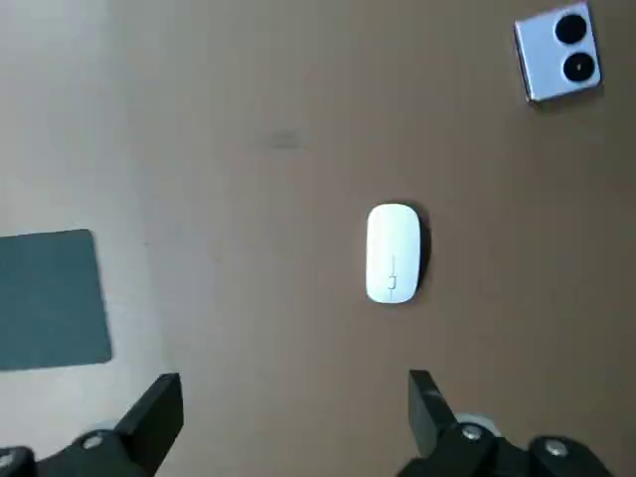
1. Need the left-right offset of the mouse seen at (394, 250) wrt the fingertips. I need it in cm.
8.9 to the right
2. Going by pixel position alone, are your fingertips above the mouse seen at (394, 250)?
no
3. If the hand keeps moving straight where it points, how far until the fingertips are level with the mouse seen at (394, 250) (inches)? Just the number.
10.5
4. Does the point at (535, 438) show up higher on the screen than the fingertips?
no
